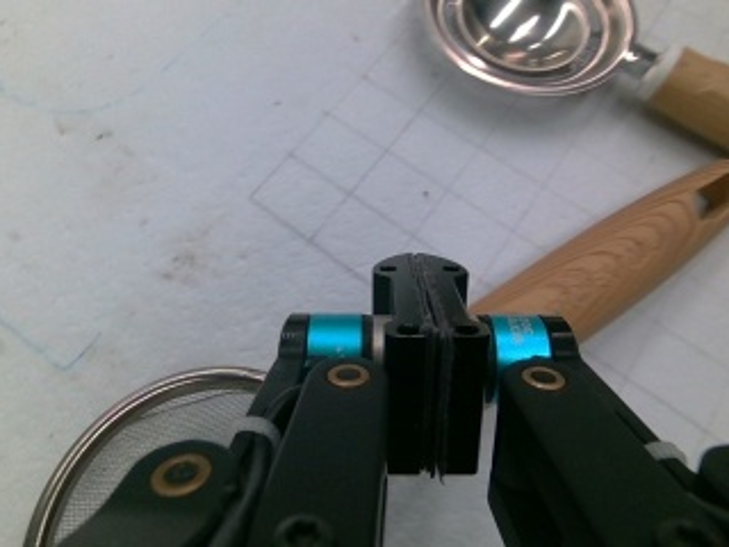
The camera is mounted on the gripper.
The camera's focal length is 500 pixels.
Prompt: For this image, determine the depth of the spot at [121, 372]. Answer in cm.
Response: 13.4

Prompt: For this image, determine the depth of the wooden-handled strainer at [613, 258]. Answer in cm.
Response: 12.7

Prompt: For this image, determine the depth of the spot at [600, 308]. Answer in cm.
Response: 12.3

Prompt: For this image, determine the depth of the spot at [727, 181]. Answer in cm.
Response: 14.4

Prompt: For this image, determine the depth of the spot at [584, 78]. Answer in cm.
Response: 15.6

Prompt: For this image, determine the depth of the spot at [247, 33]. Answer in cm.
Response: 17.6

